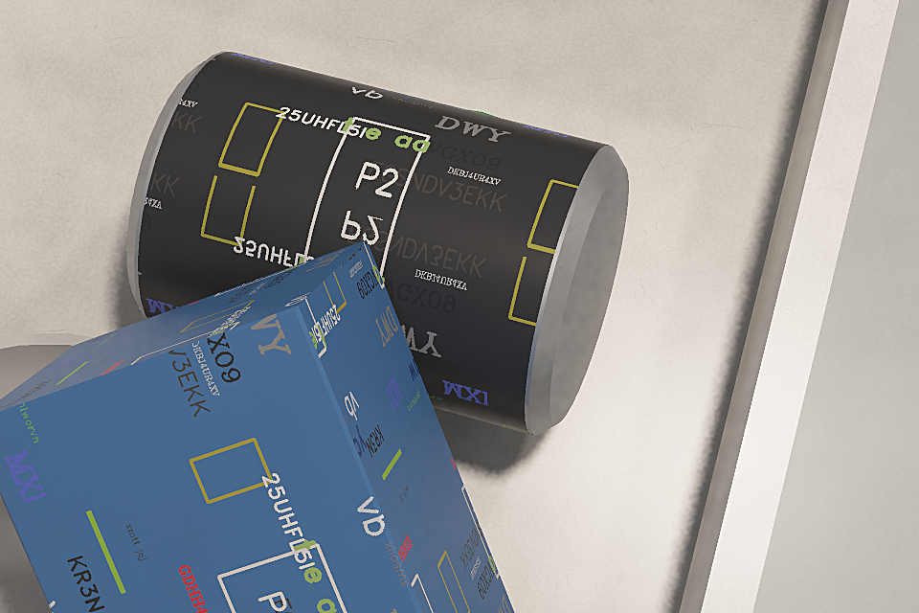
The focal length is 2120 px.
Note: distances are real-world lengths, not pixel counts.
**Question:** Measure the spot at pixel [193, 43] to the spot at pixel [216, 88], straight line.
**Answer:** approximately 91mm

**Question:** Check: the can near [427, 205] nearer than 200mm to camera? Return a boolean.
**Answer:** false

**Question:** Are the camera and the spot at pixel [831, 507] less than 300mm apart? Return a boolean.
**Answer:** false

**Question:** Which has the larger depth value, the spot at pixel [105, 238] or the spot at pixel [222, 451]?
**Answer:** the spot at pixel [105, 238]

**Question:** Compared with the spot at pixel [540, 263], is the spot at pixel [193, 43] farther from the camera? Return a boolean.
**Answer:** true

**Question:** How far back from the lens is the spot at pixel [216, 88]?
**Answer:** approximately 517mm

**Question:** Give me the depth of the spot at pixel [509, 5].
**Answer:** approximately 604mm

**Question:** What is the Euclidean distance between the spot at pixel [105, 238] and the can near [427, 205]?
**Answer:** approximately 135mm

